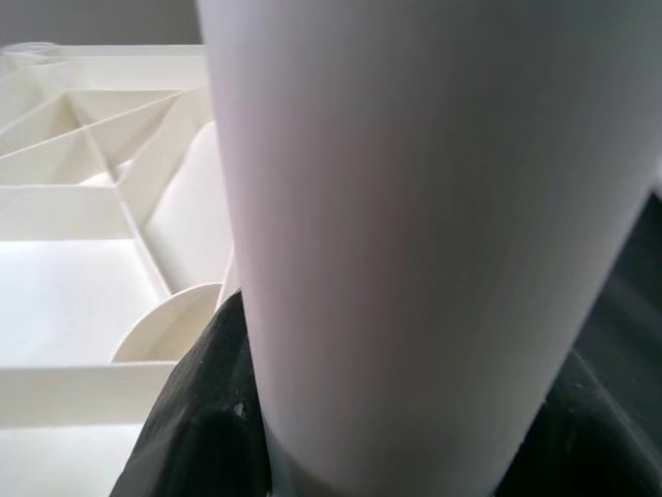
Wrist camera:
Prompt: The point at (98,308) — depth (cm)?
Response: 19.7

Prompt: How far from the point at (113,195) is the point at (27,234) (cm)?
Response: 5.2

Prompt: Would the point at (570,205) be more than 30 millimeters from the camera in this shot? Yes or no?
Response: yes

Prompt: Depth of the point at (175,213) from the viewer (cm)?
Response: 26.7

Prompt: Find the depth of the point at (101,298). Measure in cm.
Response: 20.2

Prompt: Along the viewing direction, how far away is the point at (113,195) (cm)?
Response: 26.2

